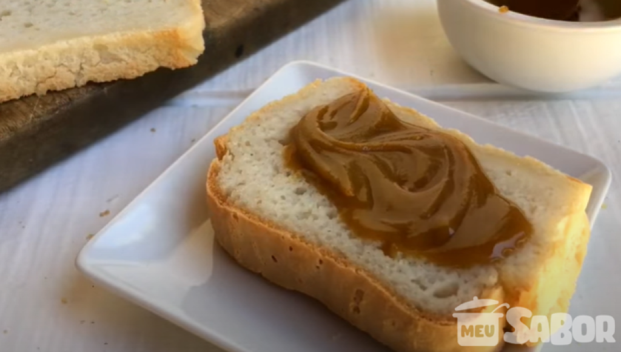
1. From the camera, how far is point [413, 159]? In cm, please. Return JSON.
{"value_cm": 24.5}
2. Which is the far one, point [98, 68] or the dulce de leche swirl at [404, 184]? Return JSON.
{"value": "point [98, 68]"}
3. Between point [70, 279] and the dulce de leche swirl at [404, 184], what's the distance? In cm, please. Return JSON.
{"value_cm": 10.5}
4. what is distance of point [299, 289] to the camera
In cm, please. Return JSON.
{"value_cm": 24.2}
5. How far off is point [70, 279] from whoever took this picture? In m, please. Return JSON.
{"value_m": 0.257}
